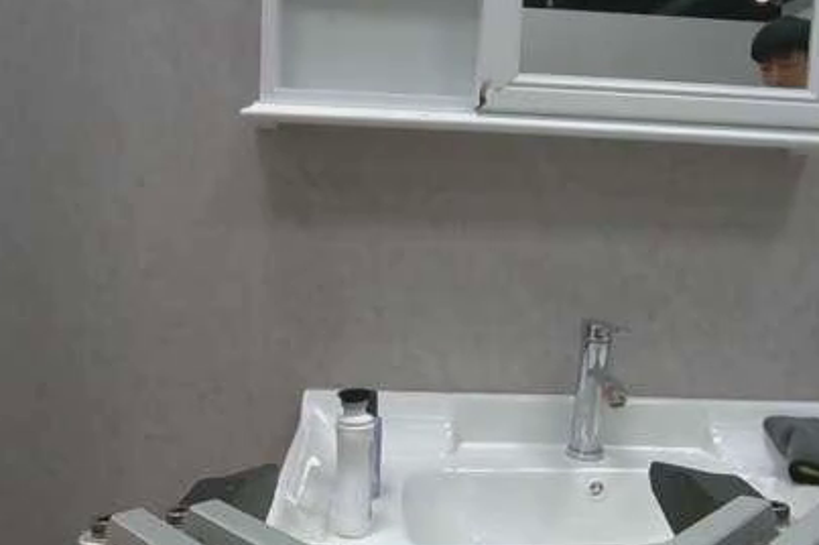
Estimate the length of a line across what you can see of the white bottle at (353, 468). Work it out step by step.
True span ≈ 12.9 cm
Edge pixels: (349, 535), (357, 403)
Span in the image = √((357 - 349)² + (535 - 403)²) = 132 px
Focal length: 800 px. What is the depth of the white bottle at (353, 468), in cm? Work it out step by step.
Distance from the camera = focal length · true span / span in the image = 800 · 12.9 / 132 = 78.2 cm
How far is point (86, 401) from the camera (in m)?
1.107
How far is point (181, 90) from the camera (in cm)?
106.0
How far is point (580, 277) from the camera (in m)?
1.123
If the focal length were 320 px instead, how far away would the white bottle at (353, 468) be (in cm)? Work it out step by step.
Distance from the camera = focal length · true span / span in the image = 320 · 12.9 / 132 = 31.3 cm
